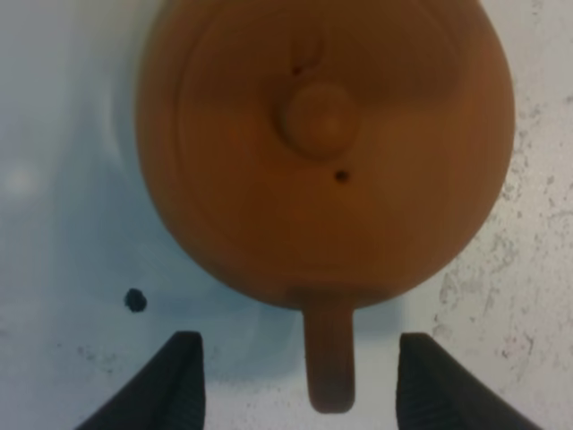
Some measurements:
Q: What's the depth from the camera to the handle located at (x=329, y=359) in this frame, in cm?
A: 12.1 centimetres
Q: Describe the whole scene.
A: A round brown pot, apparently a teapot, sits on a pale surface and is seen from above, with a knob on its lid and a narrow handle sticking out toward the gripper. Two dark gripper fingers come in from the bottom edge, one on each side of the handle. The surface is speckled on the right, and there is a small dark spot on the left.
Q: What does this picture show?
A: It shows a round, brown object that looks like a lidded teapot, seen from above with the dark fingers of a gripper near it.
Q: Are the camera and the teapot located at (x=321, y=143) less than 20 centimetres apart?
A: Yes
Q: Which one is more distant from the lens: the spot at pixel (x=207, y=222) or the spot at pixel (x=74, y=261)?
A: The spot at pixel (x=74, y=261)
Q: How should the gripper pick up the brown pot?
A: Gently, by its narrow handle, keeping it level.
